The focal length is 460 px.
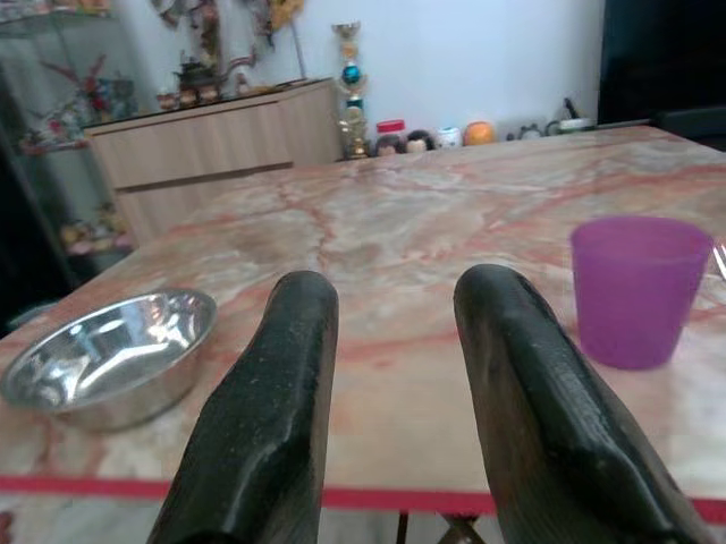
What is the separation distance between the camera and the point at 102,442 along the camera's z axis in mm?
300

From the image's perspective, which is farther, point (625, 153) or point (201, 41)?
point (201, 41)

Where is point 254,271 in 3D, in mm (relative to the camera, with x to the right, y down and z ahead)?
(-129, 4, 530)

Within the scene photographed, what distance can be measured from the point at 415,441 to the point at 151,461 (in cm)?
16.2

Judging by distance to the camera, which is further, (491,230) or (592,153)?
(592,153)

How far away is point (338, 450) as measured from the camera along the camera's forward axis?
262 mm

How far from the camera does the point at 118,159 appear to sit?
125.5cm

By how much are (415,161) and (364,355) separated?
655mm

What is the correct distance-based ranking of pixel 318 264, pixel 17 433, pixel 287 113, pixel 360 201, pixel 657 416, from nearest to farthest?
pixel 657 416 → pixel 17 433 → pixel 318 264 → pixel 360 201 → pixel 287 113

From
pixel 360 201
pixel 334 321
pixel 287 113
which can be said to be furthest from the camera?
pixel 287 113

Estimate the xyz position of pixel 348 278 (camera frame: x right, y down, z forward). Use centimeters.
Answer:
(-1.8, 1.1, 46.8)

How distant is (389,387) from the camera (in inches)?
11.98

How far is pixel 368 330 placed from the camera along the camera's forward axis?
0.371 m

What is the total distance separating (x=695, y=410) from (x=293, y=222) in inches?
21.35

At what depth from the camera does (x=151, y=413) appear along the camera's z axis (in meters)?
0.304

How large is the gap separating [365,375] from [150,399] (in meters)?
0.142

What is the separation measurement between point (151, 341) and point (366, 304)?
18.2 cm

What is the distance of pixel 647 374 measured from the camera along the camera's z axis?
0.276 metres

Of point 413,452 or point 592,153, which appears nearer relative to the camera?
point 413,452

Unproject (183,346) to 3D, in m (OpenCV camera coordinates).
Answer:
(-0.147, 0.063, 0.366)

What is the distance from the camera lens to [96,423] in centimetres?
29.4

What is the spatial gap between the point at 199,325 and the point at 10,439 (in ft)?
0.480

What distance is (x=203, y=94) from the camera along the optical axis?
1.180 metres
